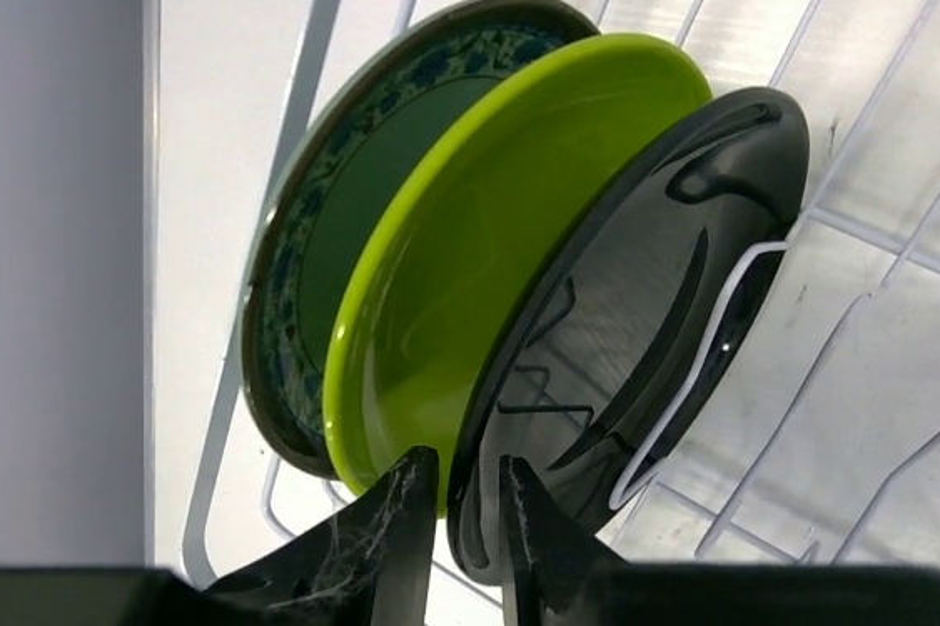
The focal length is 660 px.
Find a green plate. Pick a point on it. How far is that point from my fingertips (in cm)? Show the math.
Where the fingertips would meet: pixel (464, 466), depth ≈ 14.9 cm
Green plate: pixel (485, 207), depth ≈ 14.5 cm
Forward = object depth − fingertip depth = 14.5 − 14.9 = -0.4 cm
Right of the fingertips ≈ 0.5 cm
Down from the fingertips ≈ -5.8 cm
Straight-line distance = √(forward² + right² + down²) = √((-0.4)² + 0.5² + (-5.8)²) = 5.8 cm
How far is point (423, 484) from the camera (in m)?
0.131
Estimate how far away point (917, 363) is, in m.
0.224
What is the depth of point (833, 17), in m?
0.207
